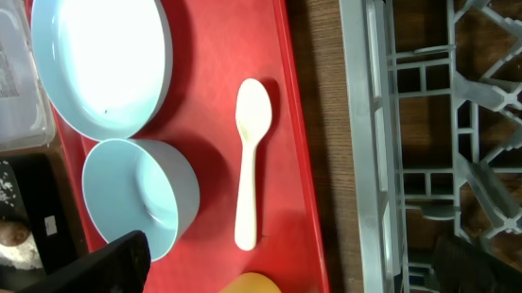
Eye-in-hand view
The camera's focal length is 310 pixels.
what move, relative to the hand itself, reaches the red tray at (223,3)
Give it in centimeters. Just the number. Count right and down and forward as positive.
Answer:
(-5.8, -6.5, +20.6)
Let me know the depth of the pale blue cup at (139,180). Give it in centimeters. Just the number.
Answer:
32.5
For alignment with the pale blue cup at (139,180), would you move the gripper left or right?
Answer:
left
